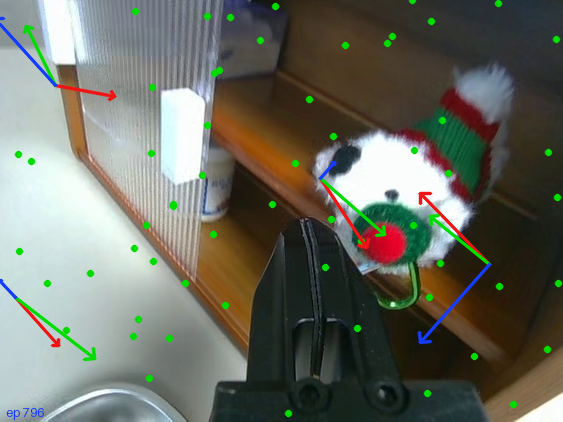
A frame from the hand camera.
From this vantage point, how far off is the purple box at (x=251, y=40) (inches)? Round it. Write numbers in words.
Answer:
Fourteen inches
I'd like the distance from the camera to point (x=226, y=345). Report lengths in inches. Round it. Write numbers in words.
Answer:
Eleven inches
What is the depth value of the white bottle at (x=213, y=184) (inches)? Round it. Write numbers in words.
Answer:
Fifteen inches
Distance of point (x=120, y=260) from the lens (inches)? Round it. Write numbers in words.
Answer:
Thirteen inches
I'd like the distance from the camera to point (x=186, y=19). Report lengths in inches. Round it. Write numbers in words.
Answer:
Eight inches
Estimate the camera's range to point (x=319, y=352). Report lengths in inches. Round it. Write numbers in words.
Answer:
Three inches
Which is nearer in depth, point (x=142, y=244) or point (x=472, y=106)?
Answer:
Point (x=472, y=106)
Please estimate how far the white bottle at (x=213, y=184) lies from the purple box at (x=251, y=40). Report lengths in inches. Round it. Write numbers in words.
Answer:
Six inches
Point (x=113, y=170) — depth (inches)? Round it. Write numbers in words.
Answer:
Fifteen inches
